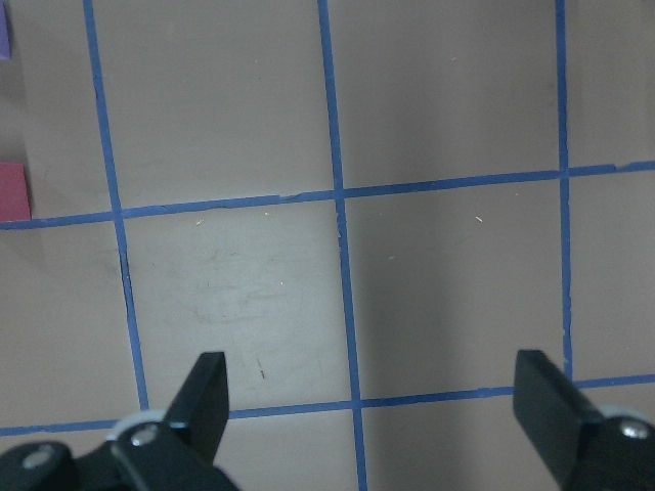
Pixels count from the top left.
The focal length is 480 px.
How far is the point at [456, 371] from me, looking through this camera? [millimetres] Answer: That's 539 millimetres.
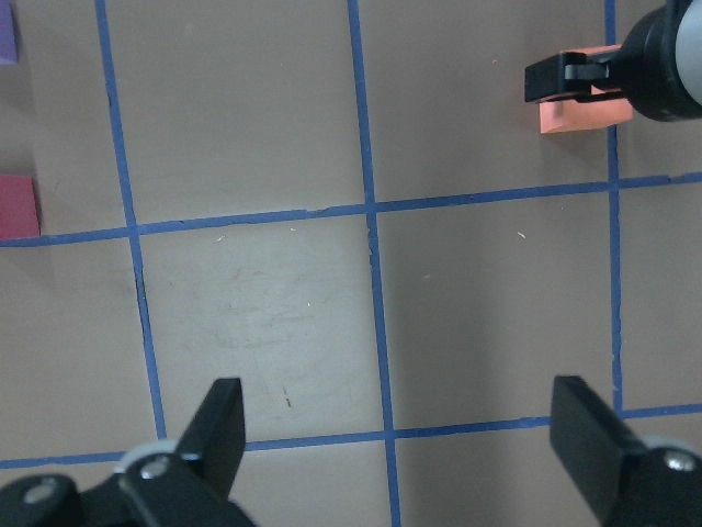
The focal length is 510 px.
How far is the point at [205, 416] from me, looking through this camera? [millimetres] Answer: That's 120 millimetres.
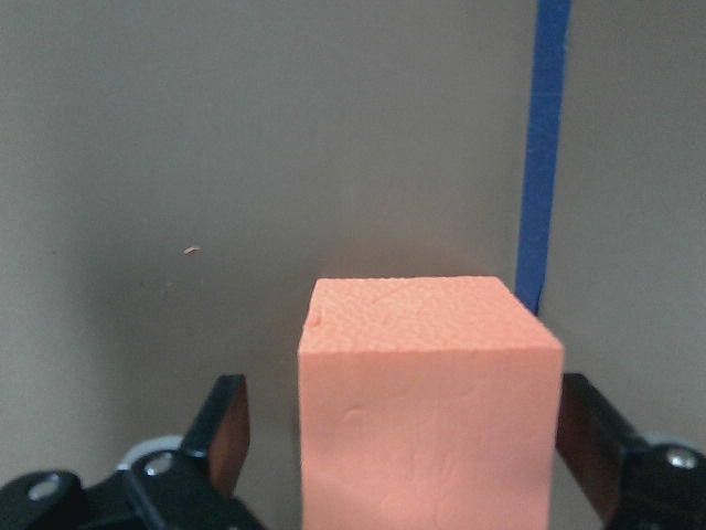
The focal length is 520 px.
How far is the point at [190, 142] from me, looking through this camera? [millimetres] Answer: That's 160 millimetres.
